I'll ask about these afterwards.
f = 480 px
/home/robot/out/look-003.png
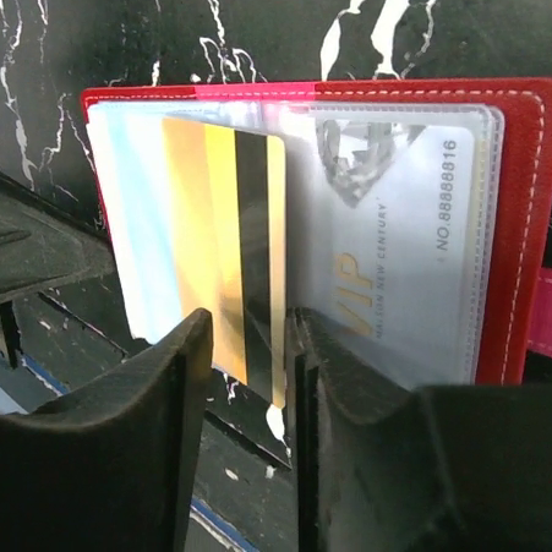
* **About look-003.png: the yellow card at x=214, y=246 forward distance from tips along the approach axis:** 20 millimetres
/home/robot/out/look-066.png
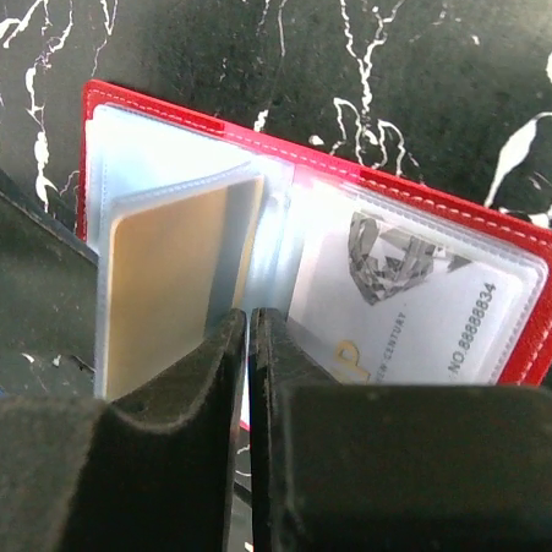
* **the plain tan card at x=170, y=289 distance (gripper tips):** 39 millimetres
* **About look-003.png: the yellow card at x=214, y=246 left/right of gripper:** Left
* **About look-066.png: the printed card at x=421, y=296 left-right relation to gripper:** Right
